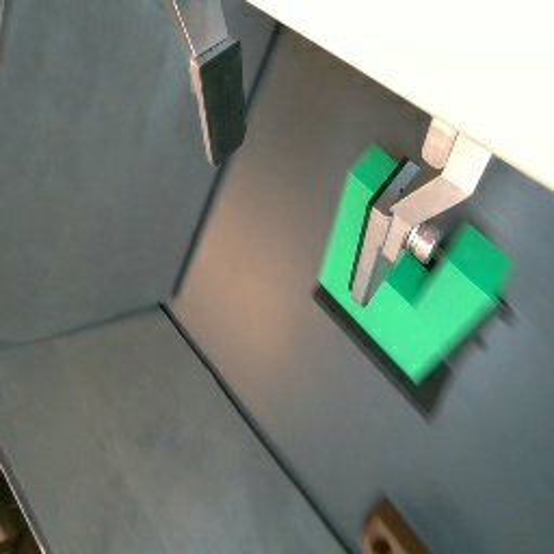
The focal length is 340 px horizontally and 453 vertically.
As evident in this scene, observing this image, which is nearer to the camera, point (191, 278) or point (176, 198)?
point (176, 198)

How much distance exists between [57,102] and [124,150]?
0.210ft

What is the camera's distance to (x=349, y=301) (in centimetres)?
27.9

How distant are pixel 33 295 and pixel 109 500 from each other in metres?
0.192

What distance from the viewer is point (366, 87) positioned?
293 mm

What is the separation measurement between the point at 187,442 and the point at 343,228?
0.249 metres

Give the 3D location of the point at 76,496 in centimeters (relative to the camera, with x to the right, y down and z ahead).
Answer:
(-20.0, 17.0, 34.4)

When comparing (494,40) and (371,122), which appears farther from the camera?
(371,122)

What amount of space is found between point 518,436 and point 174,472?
0.317 m

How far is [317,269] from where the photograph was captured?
329 millimetres

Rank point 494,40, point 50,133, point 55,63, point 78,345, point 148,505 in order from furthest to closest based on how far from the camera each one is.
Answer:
point 78,345 → point 148,505 → point 50,133 → point 55,63 → point 494,40

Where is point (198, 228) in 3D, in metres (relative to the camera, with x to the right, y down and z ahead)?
(-0.085, -0.042, 0.394)

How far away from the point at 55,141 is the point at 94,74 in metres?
0.064

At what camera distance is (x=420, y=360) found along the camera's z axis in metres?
0.250

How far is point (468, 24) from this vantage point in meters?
0.066

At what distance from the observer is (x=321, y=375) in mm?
337

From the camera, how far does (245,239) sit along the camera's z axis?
36.3cm

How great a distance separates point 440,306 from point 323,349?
13.9cm

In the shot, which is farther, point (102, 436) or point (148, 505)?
point (102, 436)

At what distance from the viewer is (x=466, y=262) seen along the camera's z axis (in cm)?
19.3

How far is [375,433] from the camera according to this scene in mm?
317

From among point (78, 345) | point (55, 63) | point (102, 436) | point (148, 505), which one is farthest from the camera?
point (78, 345)

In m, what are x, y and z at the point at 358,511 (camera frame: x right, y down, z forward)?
(0.086, 0.175, 0.332)
